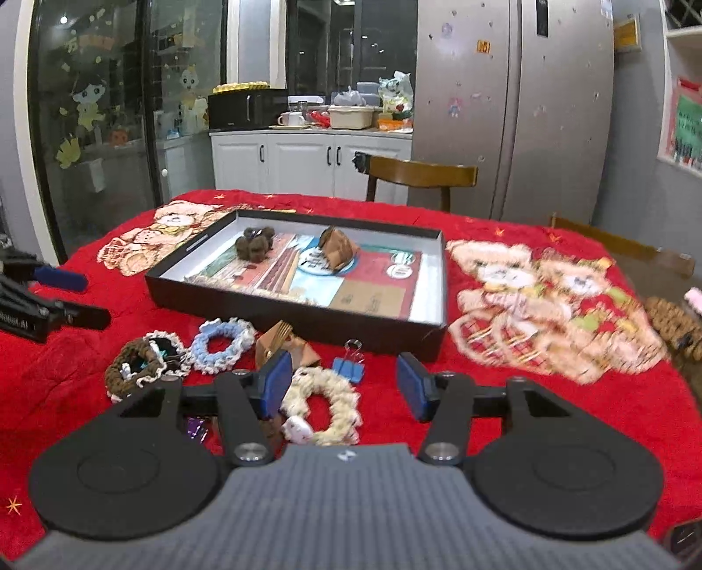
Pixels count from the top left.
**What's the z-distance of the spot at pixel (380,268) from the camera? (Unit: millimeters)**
409 millimeters

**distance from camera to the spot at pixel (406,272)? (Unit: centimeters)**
40.0 centimeters

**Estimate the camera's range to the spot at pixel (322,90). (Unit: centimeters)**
210.6 centimeters

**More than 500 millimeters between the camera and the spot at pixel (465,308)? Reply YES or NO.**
NO

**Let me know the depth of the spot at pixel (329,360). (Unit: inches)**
11.0 inches

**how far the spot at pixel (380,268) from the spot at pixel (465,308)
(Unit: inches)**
4.7 inches

